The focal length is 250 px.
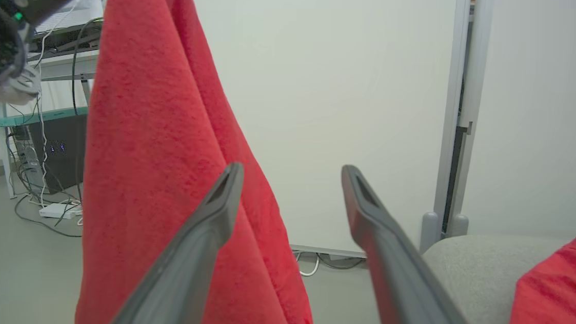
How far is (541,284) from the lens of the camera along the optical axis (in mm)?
235

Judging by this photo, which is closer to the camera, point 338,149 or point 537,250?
point 537,250

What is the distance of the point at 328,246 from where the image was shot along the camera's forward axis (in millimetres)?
840

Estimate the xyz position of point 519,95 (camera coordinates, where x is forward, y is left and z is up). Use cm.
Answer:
(56.2, -55.0, 15.8)

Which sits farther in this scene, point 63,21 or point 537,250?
point 63,21

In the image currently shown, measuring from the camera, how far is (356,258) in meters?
0.901

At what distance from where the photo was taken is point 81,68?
3.420 ft

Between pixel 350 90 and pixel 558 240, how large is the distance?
20.46 inches

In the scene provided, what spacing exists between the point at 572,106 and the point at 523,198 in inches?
9.85

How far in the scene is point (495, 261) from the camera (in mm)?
355

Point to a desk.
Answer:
[44, 114]

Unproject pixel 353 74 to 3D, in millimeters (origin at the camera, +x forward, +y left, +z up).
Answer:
(654, -171, 231)

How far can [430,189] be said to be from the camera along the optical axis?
0.695m

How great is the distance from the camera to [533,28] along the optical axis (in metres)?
0.513

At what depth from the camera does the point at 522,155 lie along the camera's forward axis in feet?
1.972

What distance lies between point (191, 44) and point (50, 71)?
139.5 cm

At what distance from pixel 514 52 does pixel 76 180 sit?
2.368m

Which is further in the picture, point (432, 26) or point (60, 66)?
point (60, 66)
